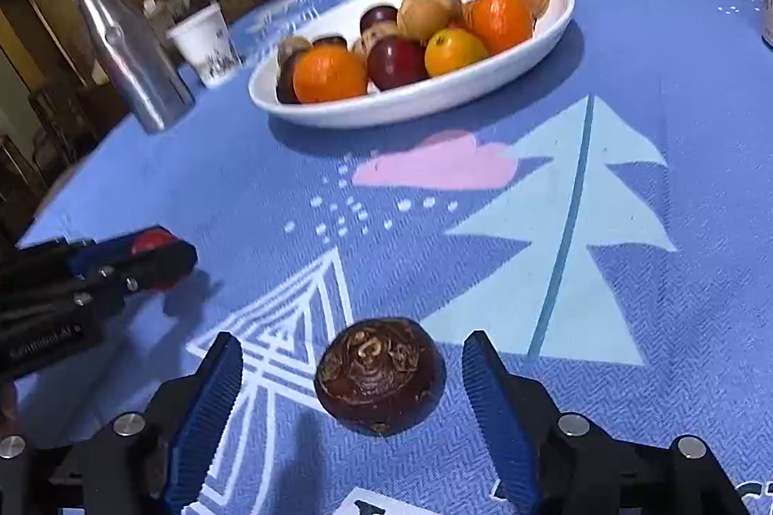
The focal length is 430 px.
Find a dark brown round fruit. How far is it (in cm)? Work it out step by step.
Location: (380, 376)
Endpoints: (320, 402), (437, 351)
Span in the image = √((437 − 320)² + (402 − 351)²) = 128 px
Actual span ≈ 4.2 cm
Distance from the camera = focal length × actual span ÷ span in the image = 430 × 4.2 ÷ 128 = 14.1 cm
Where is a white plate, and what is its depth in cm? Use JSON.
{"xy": [439, 93], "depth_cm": 21.7}
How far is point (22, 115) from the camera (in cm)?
339.1
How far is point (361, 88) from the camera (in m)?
0.256
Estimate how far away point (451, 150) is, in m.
0.229
